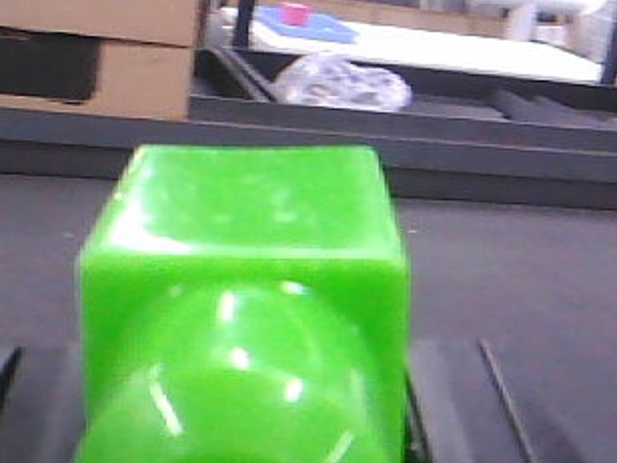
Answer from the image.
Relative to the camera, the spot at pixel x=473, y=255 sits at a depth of 1076 mm.
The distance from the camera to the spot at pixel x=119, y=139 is 1064 mm.
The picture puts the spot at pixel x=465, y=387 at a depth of 110 mm.
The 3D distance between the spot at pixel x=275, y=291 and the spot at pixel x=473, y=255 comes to 994 mm.
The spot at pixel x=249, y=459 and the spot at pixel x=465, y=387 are 31 mm apart.
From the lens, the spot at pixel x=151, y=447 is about 87 mm away.
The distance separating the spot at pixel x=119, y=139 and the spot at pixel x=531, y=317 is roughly 462 mm.
